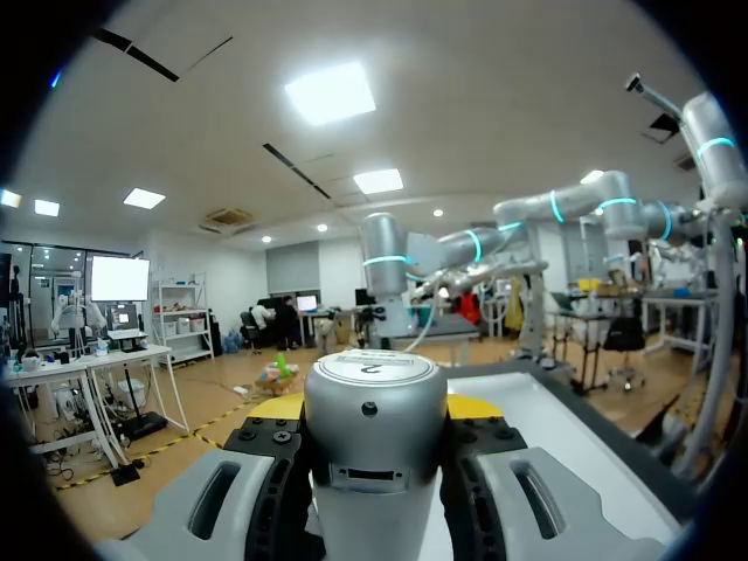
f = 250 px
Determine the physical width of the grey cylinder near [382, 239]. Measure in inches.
3.7 inches
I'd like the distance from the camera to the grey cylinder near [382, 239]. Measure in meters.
0.547 meters
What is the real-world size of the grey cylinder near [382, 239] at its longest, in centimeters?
19.1 centimeters
